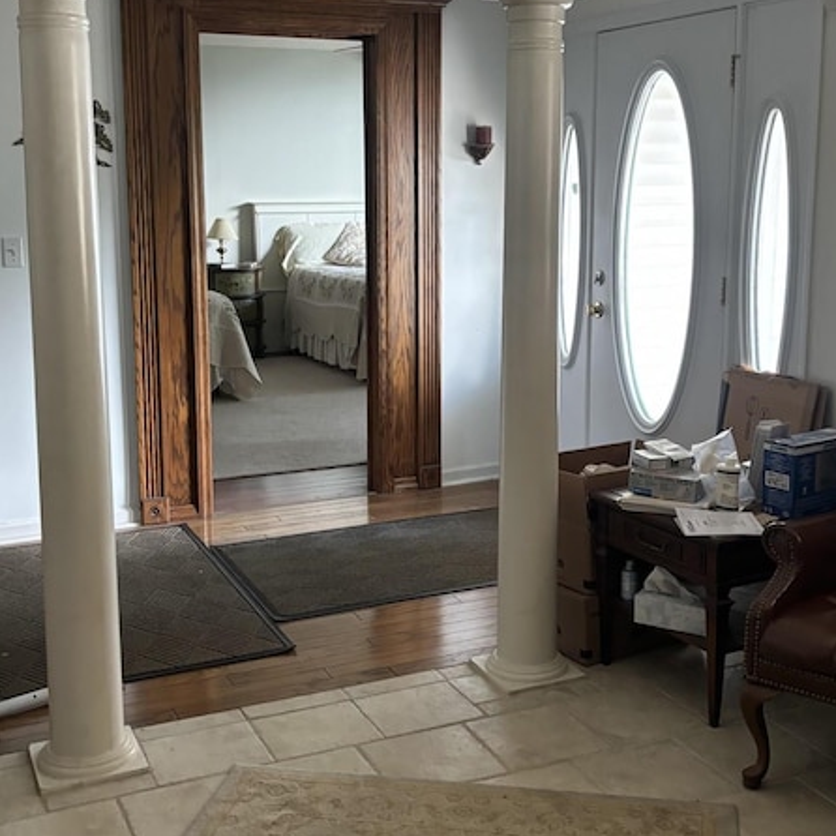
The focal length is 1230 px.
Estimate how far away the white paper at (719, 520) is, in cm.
341.0
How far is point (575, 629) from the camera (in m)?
3.79
